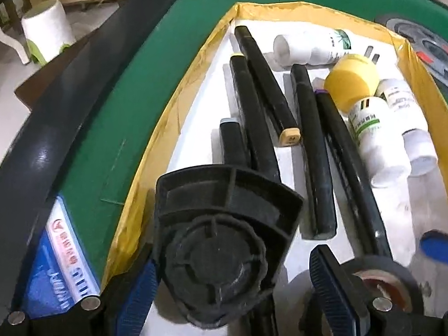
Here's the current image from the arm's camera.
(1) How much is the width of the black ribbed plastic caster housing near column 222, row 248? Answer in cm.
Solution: 5.4 centimeters
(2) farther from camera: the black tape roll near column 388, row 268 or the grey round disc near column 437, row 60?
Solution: The grey round disc
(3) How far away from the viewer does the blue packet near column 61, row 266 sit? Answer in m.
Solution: 0.130 meters
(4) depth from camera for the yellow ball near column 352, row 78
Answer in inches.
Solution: 7.0 inches
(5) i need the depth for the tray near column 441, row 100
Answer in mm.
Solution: 166 millimeters
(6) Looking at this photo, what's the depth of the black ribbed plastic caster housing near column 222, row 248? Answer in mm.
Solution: 104 millimeters
